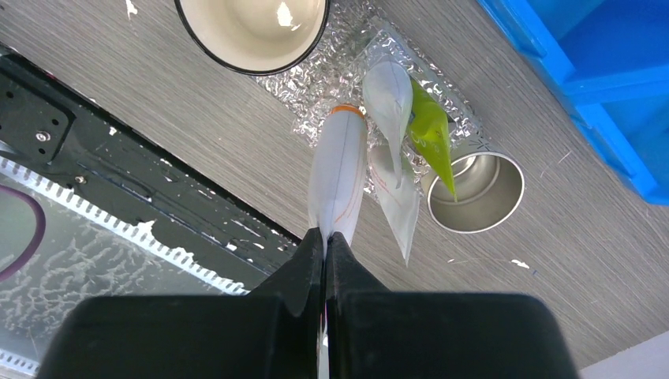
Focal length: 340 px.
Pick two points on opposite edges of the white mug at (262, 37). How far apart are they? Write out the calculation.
Real size ≈ 7.6 cm
Endpoints: (192, 37), (319, 37)
Apparent size = 319 − 192 = 127 px
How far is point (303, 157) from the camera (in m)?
0.355
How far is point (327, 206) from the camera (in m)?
0.147
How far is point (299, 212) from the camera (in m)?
0.391
